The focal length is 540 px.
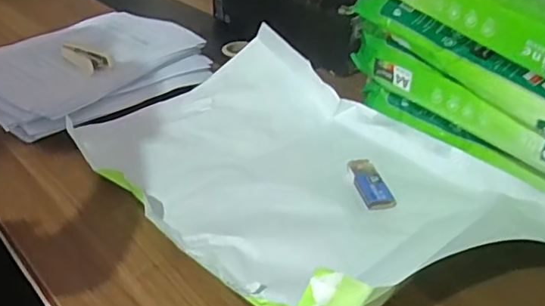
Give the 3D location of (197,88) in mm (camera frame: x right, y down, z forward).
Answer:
(-106, -93, 759)

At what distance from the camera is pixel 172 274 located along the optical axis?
0.512 meters

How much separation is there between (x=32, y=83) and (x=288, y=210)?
39.5 centimetres

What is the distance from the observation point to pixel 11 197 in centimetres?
60.5

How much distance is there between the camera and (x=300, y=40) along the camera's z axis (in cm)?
95.6

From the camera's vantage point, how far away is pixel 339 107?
0.741m

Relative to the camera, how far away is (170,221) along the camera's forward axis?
0.571m

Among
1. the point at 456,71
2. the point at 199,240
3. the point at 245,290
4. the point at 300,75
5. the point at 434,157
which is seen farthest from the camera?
the point at 300,75

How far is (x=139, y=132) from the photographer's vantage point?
67.7 centimetres

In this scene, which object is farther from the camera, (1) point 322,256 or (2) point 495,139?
(2) point 495,139

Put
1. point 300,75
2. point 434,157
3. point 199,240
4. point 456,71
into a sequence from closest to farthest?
point 199,240 → point 456,71 → point 434,157 → point 300,75

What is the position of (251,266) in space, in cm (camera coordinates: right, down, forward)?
(-2.0, 10.9, 51.6)

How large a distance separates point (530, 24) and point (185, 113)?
424 mm

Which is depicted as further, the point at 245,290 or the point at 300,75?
the point at 300,75

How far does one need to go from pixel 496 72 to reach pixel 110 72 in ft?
1.639

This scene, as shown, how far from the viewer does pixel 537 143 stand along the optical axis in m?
0.553

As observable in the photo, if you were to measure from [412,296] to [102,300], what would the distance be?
279 mm

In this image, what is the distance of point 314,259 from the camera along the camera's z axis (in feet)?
1.761

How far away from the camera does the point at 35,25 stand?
111.1 cm

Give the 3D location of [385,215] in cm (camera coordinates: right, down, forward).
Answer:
(12.4, 6.9, 59.4)

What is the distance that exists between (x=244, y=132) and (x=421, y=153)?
231mm

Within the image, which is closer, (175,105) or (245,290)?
(245,290)

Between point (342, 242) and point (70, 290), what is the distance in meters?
0.270
